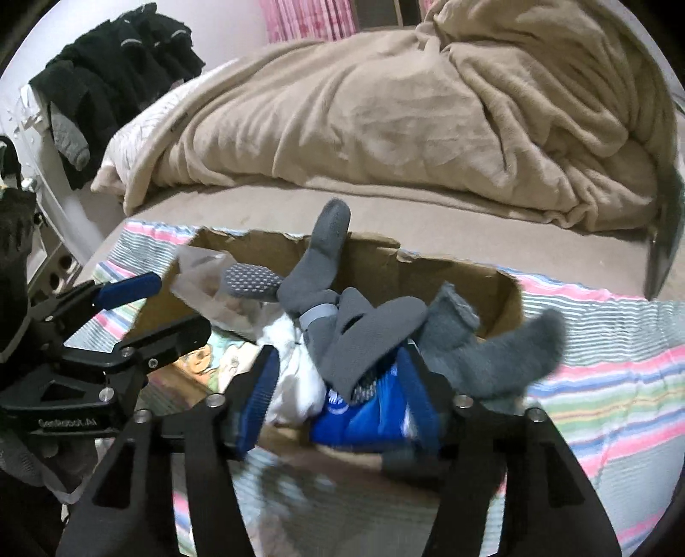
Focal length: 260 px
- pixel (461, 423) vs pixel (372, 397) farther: Pixel (372, 397).
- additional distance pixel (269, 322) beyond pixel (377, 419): 2 inches.
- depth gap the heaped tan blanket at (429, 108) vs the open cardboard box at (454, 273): 5 inches.
